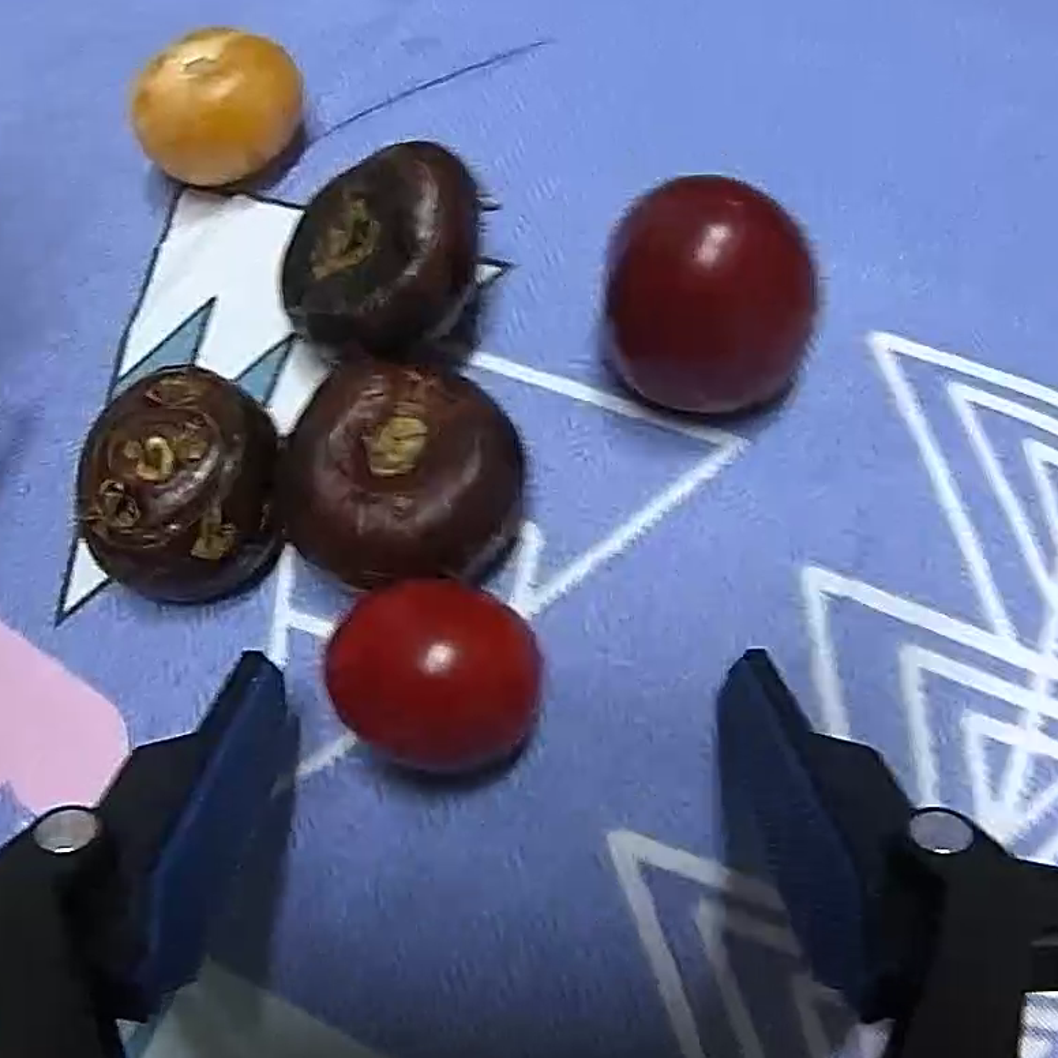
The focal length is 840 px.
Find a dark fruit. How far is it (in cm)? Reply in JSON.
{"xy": [180, 522], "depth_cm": 12.9}
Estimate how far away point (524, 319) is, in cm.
16.3
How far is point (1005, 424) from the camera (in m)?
0.14
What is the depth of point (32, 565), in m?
0.15
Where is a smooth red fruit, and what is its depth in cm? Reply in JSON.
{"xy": [431, 670], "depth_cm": 11.0}
